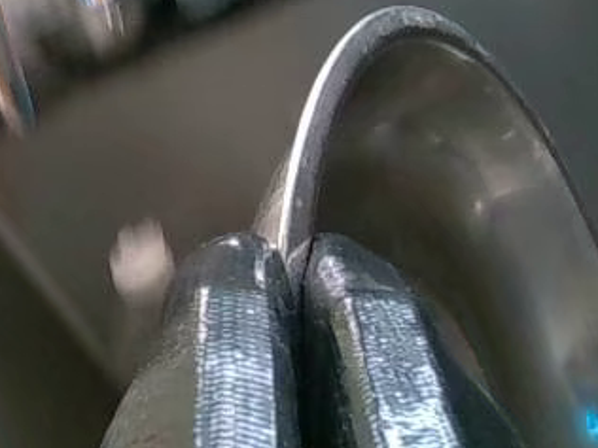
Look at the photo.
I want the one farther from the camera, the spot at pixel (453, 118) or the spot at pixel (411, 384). the spot at pixel (453, 118)
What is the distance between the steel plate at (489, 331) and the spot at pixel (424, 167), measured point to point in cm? 5.1 cm
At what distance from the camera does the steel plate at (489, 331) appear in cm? 20.7 cm
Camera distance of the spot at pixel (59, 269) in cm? 39.8 cm
